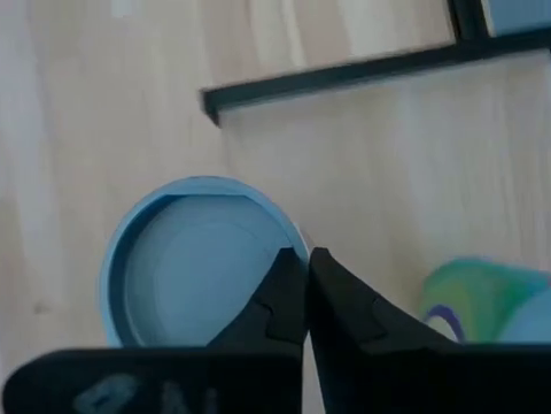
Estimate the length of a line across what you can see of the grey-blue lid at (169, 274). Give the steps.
Real span ≈ 6.1 cm
Endpoints: (105, 327), (265, 197)
Span in pixels = √((265 - 105)² + (327 - 197)²) = 206 px
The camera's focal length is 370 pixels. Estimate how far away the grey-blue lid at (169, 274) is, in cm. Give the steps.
Distance = focal length · real span / span in pixels = 370 · 6.1 / 206 = 11.0 cm
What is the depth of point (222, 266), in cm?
11.0
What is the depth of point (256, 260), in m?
0.109
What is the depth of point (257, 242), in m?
0.109
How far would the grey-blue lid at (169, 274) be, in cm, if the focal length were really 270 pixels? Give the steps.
Distance = focal length · real span / span in pixels = 270 · 6.1 / 206 = 8.0 cm
